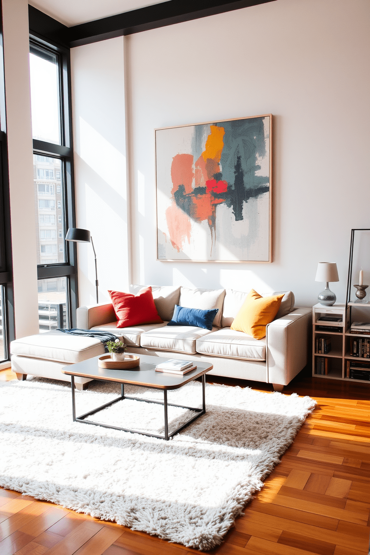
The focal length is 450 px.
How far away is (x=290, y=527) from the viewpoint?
2.06 metres

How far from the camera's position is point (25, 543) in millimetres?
2004

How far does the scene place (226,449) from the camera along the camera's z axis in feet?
9.23

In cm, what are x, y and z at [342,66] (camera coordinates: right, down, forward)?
(154, -206, 438)

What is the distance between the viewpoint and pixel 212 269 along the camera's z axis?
5203 mm

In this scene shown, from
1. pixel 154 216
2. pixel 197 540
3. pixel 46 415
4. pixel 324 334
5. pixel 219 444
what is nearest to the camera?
pixel 197 540

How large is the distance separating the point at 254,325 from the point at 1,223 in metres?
2.91

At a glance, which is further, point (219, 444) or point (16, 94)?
point (16, 94)

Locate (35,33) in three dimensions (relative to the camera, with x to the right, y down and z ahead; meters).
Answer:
(-1.76, -2.86, 5.25)

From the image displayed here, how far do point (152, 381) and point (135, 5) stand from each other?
4336 millimetres

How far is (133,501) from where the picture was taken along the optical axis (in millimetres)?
2264

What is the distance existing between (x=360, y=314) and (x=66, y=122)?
4.34 meters

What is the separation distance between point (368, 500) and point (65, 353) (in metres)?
2.71

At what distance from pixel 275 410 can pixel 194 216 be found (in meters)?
2.51

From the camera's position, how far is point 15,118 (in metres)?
4.89

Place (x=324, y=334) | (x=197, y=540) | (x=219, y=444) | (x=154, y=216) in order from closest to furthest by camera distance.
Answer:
(x=197, y=540) → (x=219, y=444) → (x=324, y=334) → (x=154, y=216)

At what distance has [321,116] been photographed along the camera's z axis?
452 centimetres

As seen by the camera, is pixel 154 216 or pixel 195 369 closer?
pixel 195 369

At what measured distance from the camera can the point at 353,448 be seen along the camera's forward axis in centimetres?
284

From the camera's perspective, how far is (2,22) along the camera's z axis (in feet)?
15.4

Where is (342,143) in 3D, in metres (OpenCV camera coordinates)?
(1.56, -1.33, 4.43)

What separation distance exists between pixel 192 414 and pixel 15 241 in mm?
2831

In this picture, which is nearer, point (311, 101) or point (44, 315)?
point (311, 101)
